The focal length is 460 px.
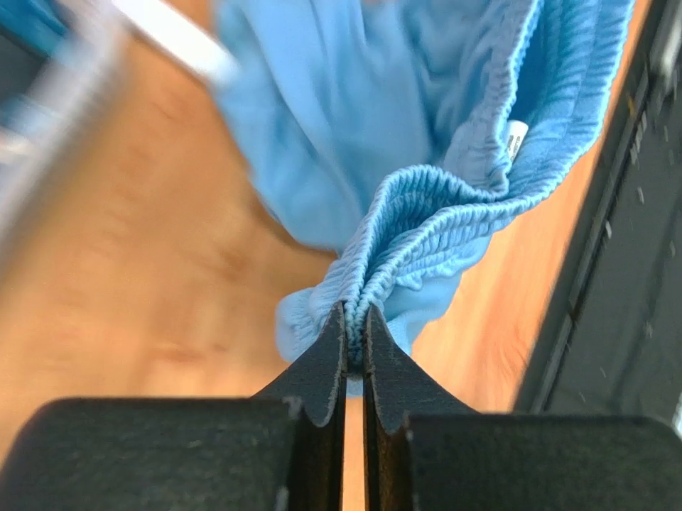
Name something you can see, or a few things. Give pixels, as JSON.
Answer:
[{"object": "ribbed elastic waistband", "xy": [433, 218]}]

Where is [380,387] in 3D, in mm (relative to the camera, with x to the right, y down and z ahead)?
(7, 24, 84)

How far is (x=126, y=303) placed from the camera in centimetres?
40.0

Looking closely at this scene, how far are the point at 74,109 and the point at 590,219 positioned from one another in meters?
0.42

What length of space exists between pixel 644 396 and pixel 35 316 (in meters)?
0.54

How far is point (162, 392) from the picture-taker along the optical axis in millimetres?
398

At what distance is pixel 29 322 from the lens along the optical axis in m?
0.40

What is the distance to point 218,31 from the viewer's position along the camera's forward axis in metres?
0.39

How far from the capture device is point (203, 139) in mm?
406

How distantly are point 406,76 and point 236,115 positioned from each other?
142 mm

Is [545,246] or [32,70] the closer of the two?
[32,70]

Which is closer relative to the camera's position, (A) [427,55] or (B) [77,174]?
(A) [427,55]

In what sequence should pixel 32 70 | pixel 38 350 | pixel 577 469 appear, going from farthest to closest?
pixel 38 350
pixel 32 70
pixel 577 469

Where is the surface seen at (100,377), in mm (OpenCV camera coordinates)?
(-204, 104, 397)

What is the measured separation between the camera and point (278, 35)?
0.38 m

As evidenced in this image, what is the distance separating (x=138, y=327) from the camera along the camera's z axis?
1.311 feet

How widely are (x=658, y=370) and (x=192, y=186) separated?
1.471 feet

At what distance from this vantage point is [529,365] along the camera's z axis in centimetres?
40.9
